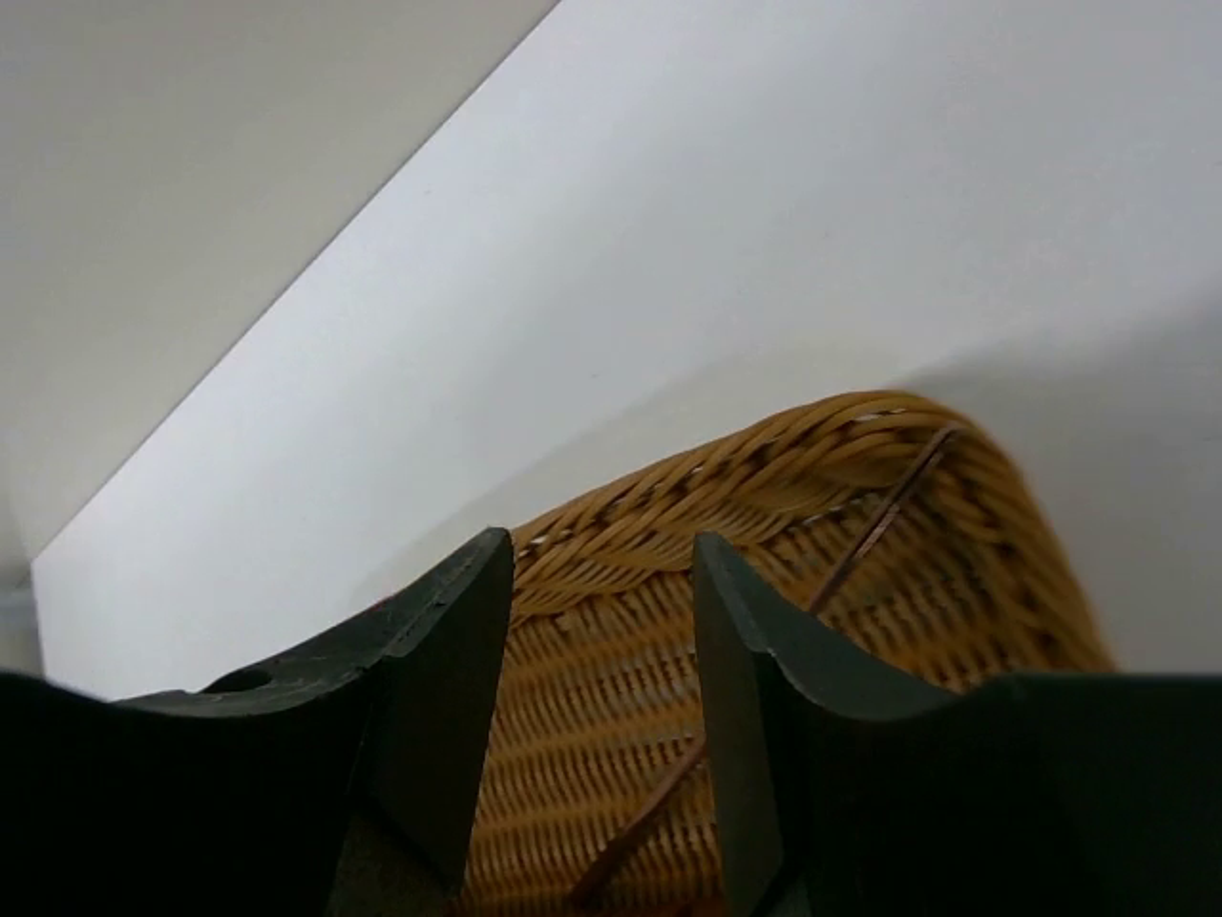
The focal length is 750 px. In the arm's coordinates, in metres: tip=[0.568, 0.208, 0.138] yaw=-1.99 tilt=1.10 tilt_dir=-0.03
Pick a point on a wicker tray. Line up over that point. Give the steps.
Wicker tray: at (965, 593)
Going straight down, the gripper lands at: (805, 542)
Error right in the picture ≈ 0.045 m
Error up in the picture ≈ -0.014 m
Picture right, in the arm's axes = (cos(yaw), sin(yaw)) = (cos(-1.99), sin(-1.99)) = (-0.407, -0.913)
Picture up, in the arm's axes = (-sin(yaw), cos(yaw)) = (0.913, -0.407)
Move = error right × picture right + error up × picture up = 0.045 × (-0.407, -0.913) + (-0.014) × (0.913, -0.407) = (-0.031, -0.035) m
Target = tip + move = (0.568, 0.208) + (-0.031, -0.035) = (0.537, 0.173) m
Distance to move = √((-0.031)² + (-0.035)²) = 0.047 m
Lined up to begin with (within 0.02 m)? 0.047 ≥ 0.02, so no
